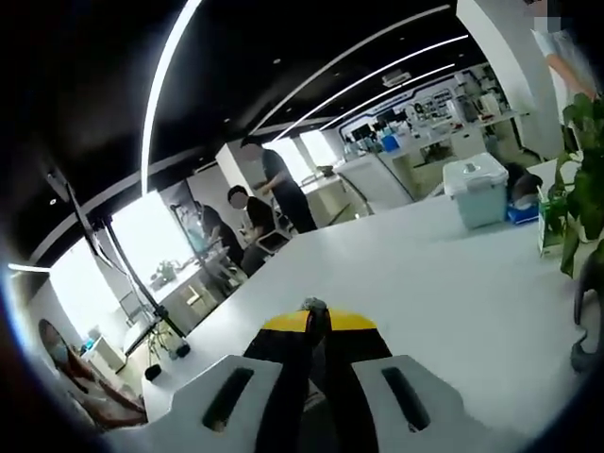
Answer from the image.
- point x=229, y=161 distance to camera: 4211 mm.
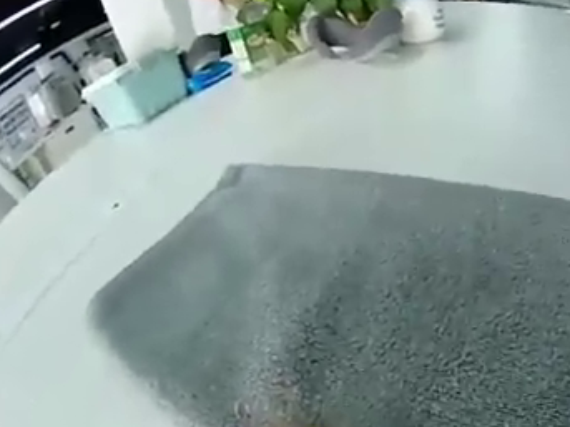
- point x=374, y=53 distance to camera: 507 mm.
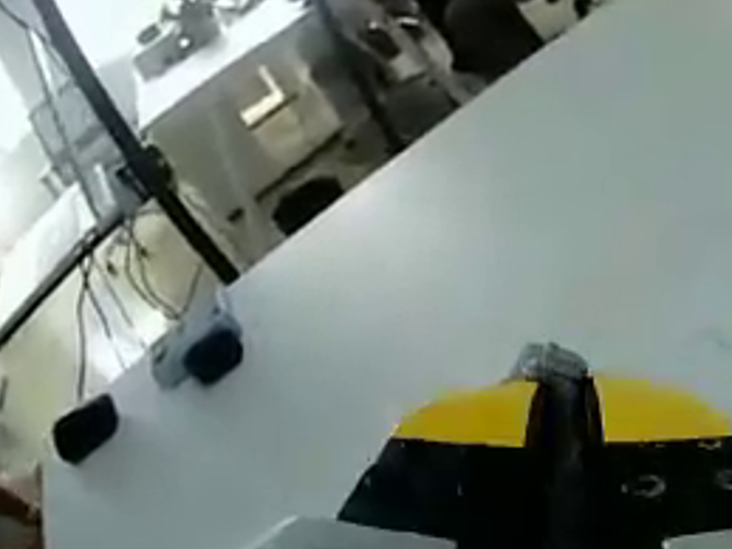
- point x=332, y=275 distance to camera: 584 mm.
